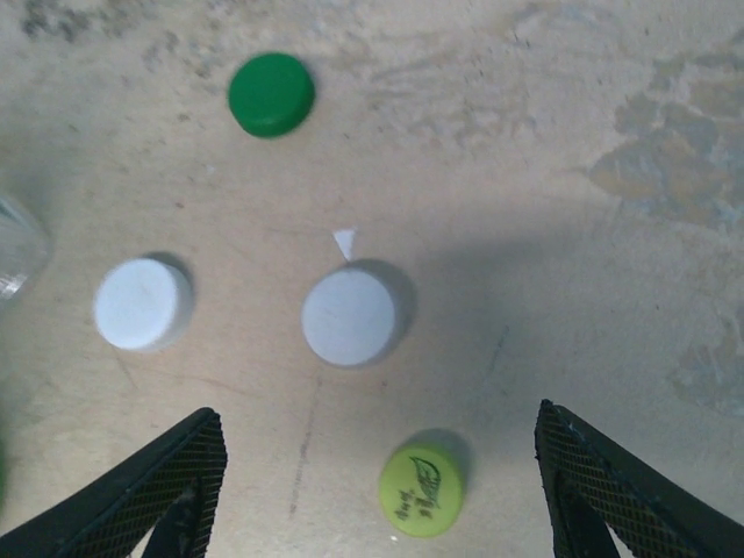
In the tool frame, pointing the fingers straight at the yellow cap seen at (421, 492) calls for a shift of 1.5 cm right and 6.3 cm down.
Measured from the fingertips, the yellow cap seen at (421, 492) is 7.3 cm away.
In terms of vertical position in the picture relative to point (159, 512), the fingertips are further up.
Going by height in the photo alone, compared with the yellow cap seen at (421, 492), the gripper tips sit higher.
